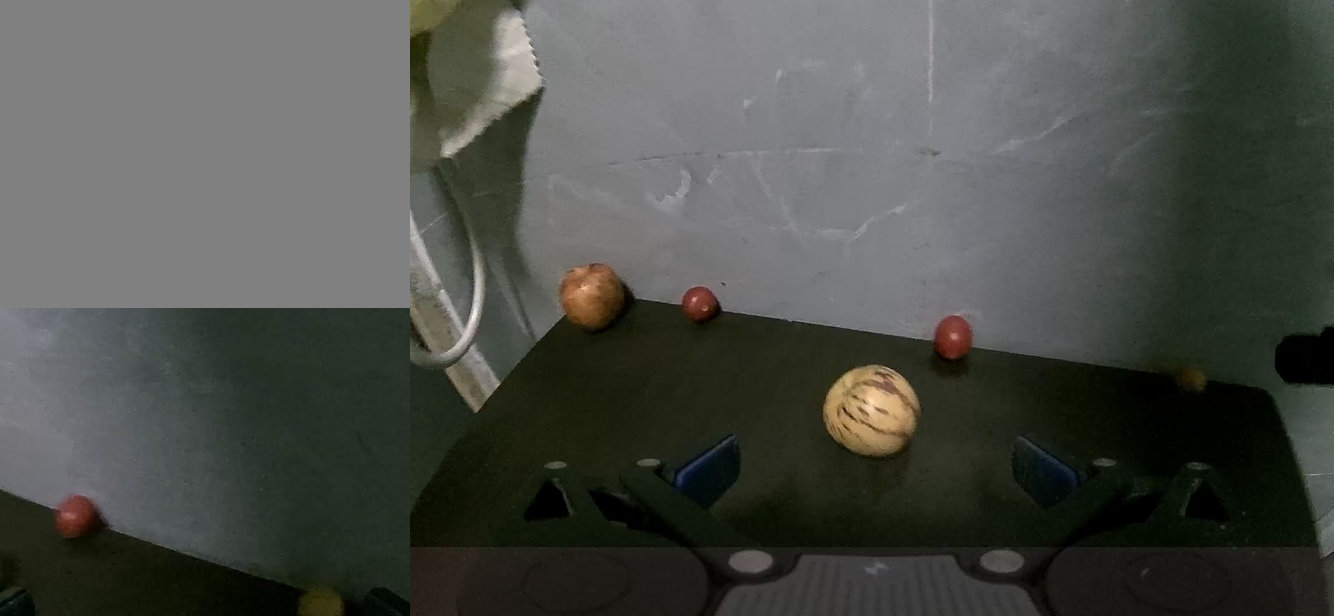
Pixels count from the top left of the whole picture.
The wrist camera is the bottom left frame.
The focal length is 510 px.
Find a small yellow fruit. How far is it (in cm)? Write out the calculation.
Pixel: (319, 610)
Edge pixels: (296, 611), (345, 611)
Apparent size = 345 - 296 = 49 px
Physical size ≈ 2.7 cm
Depth = focal length × physical size / apparent size = 510 × 2.7 / 49 = 28.1 cm
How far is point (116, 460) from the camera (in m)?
0.323
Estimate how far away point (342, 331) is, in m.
0.192
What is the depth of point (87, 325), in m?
0.260
